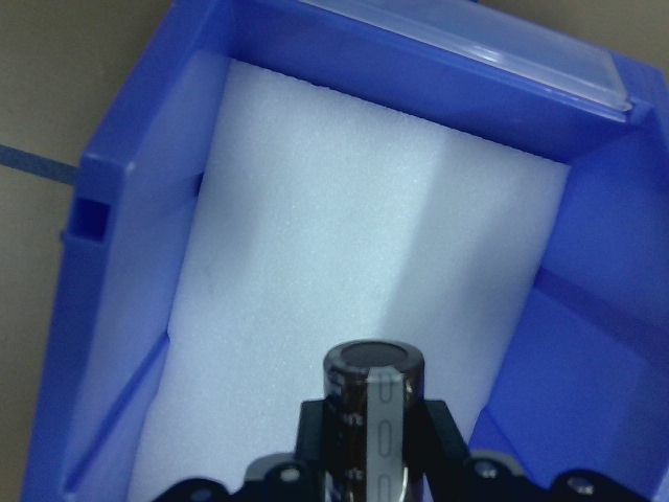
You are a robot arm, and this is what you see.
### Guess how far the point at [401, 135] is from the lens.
About 0.25 m from the camera.

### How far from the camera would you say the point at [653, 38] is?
About 0.27 m from the camera.

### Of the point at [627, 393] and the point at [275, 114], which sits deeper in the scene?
That would be the point at [275, 114].

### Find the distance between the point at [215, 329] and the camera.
Roughly 0.27 m from the viewpoint.

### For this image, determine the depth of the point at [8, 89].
It's about 0.25 m away.

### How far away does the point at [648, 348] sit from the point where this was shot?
Estimated at 0.20 m.

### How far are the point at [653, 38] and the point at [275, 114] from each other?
Roughly 0.22 m in a straight line.

